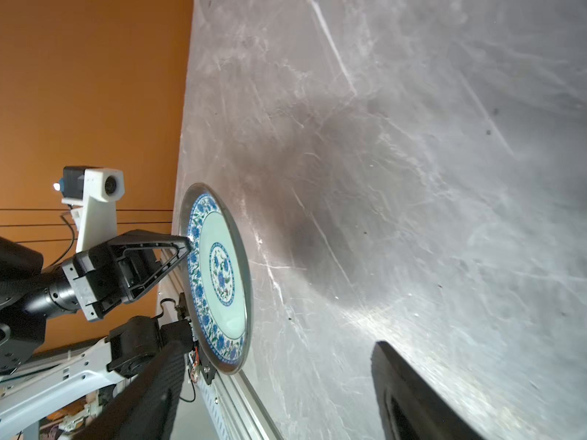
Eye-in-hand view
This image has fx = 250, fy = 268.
Is the gripper lined up with the top plate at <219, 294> to within 0.05 m? Write 1 for yes and 0 for no.
0
Still short of the top plate after the jaws advance 0.2 m straight ahead? Write 1 for yes and 0 for no.
0
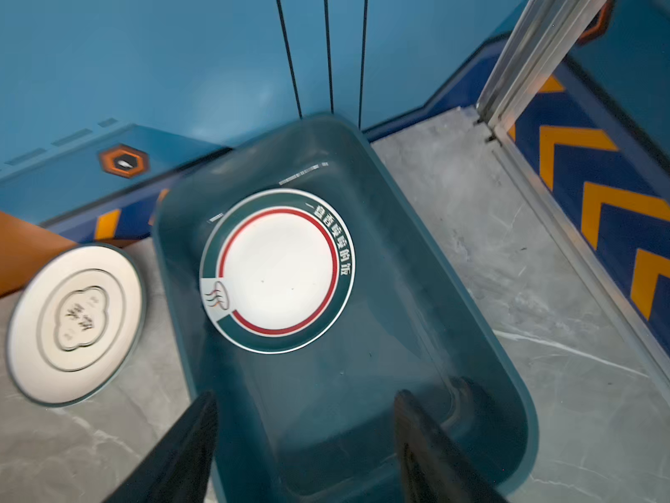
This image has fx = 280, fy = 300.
Still short of the green-rimmed white plate at <278, 257> after the jaws advance 0.43 m straight ahead? Write 1 for yes and 0 for no.
0
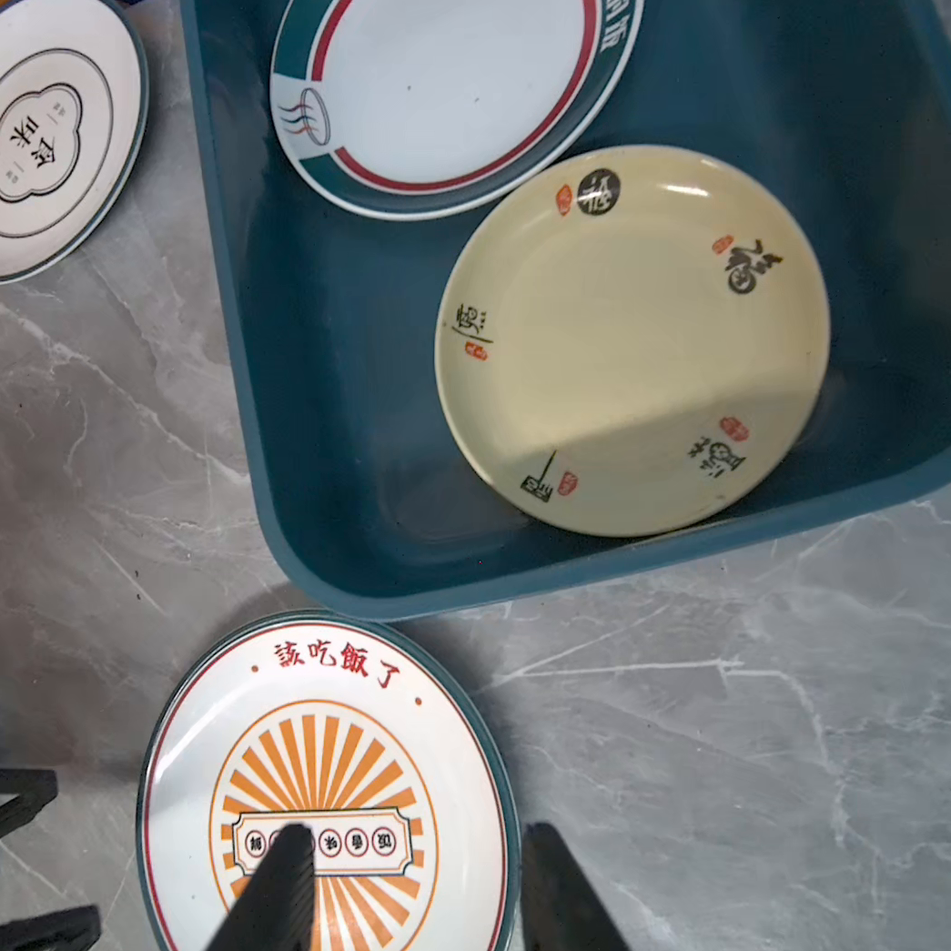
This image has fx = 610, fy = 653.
Still short of the cream plate at <632, 334> after the jaws advance 0.5 m straight ahead? Write 1 for yes and 0 for no.
0
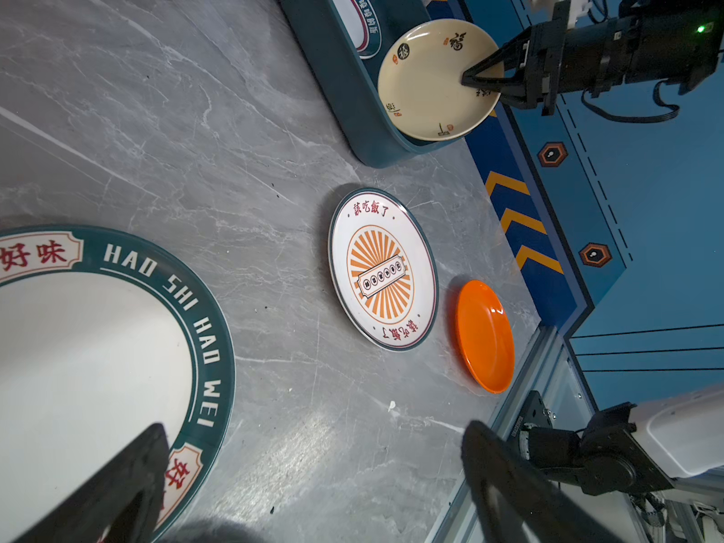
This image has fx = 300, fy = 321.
Still short of the green-rimmed plate at <64, 340> after the jaws advance 0.04 m straight ahead? Write 1 for yes and 0 for no.
1
